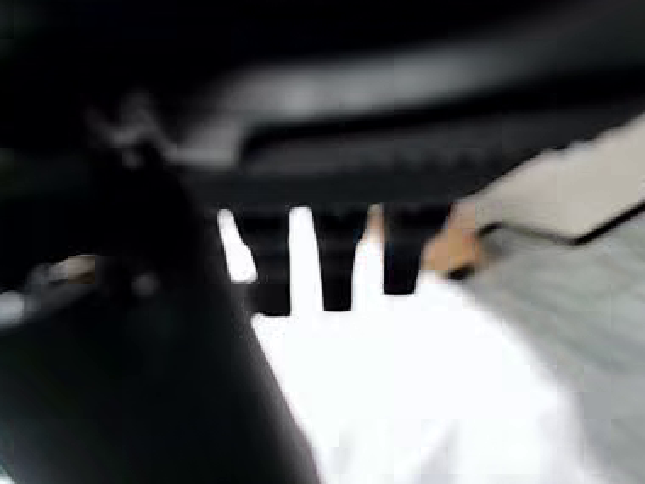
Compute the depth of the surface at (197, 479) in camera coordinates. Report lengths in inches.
approximately 3.9 in
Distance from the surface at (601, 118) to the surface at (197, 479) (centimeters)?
approximately 9.2 cm
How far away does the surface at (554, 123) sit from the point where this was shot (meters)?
approximately 0.063 m
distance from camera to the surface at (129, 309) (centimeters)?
approximately 9.3 cm
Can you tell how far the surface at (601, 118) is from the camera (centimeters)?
approximately 6.2 cm
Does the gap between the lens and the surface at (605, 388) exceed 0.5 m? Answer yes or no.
yes
